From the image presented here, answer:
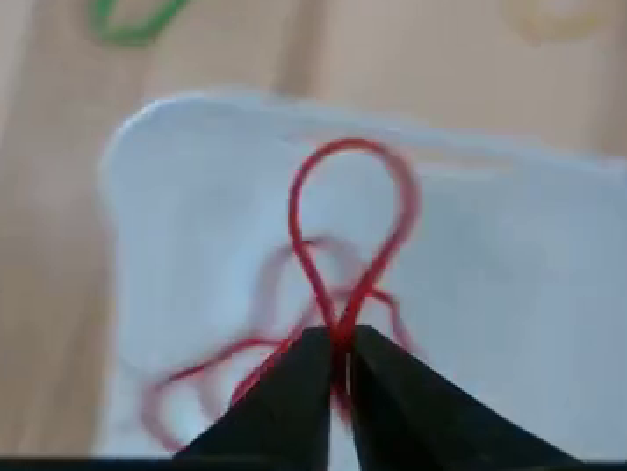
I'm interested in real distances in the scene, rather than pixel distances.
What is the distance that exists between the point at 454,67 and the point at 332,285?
0.297 feet

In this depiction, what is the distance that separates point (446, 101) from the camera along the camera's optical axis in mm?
211

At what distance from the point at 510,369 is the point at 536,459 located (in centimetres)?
16.4

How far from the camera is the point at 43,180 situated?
0.201m

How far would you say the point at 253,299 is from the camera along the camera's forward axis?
0.206 metres

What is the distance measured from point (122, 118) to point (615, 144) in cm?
18.1

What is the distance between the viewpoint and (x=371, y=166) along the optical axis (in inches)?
8.21

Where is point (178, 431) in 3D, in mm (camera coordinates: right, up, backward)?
(-50, -72, -205)

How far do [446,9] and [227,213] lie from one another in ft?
0.356

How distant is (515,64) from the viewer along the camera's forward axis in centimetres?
21.2

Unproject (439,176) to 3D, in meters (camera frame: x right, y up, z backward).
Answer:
(0.046, 0.021, -0.211)

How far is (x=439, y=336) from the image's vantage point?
210 mm

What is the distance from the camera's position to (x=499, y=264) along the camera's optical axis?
0.212 meters

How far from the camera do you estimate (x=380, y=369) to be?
3.33 inches

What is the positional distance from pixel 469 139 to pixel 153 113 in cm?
11.5

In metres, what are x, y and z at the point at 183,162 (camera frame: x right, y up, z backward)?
(-0.047, 0.026, -0.204)

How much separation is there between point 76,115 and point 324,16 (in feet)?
0.313

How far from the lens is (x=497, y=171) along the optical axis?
21.3cm
